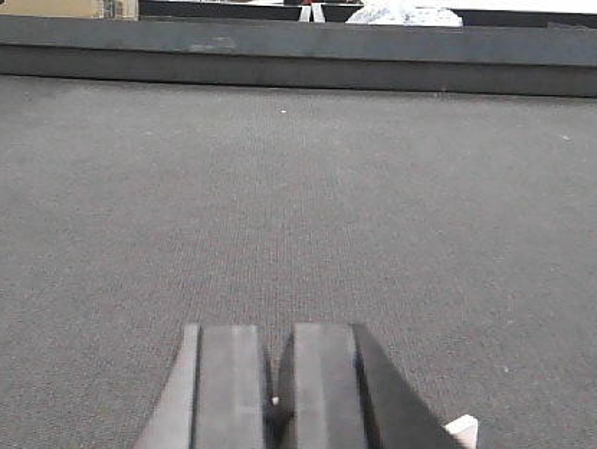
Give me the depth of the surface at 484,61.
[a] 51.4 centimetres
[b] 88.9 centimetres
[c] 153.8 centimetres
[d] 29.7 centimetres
[b] 88.9 centimetres

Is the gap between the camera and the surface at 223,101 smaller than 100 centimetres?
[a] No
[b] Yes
[b] Yes

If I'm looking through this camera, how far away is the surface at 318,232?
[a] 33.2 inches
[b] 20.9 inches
[b] 20.9 inches

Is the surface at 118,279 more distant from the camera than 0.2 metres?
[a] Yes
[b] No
[a] Yes

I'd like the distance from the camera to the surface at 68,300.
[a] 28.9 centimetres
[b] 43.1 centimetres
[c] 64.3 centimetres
[b] 43.1 centimetres

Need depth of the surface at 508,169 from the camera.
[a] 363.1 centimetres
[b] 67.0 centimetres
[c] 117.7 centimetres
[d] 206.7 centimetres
[b] 67.0 centimetres

